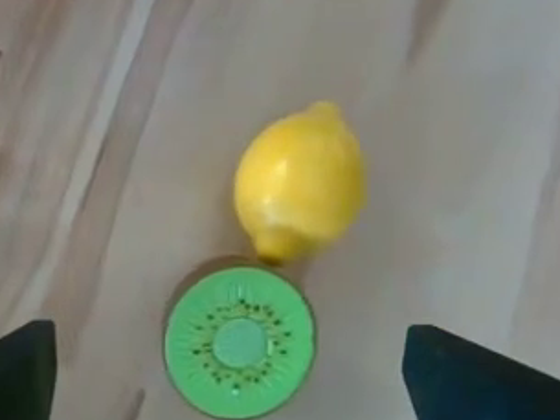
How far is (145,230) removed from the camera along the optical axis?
22.5 cm

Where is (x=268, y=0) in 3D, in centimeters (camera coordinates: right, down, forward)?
(-0.6, -8.9, 26.2)

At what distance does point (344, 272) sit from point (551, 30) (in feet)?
0.547

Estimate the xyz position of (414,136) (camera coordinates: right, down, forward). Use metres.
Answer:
(0.057, -0.032, 0.282)

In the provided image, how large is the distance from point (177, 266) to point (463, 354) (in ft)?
0.495

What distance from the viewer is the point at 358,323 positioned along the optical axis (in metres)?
0.257

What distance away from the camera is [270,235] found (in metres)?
0.208

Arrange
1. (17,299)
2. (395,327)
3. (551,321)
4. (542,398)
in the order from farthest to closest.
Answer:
(551,321) → (395,327) → (17,299) → (542,398)

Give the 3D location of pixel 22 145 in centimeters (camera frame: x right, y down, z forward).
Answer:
(-9.5, -2.4, 21.1)

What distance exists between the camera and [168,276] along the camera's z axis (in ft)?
0.742

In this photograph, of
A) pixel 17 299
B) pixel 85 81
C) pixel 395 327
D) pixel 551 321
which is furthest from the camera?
pixel 551 321

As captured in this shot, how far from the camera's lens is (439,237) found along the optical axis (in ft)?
0.917

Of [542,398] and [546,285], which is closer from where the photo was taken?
[542,398]

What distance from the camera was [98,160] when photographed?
8.73 inches

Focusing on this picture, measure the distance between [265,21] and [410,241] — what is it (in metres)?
0.113

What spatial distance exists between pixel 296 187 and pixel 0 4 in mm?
131

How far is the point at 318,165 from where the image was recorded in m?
0.207

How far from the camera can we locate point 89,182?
0.219m

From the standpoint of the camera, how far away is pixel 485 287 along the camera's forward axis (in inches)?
11.26

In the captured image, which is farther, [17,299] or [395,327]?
[395,327]

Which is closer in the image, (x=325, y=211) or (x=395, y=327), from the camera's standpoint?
(x=325, y=211)

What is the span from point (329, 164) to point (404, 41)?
0.349 ft

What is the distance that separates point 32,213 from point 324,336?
127 mm
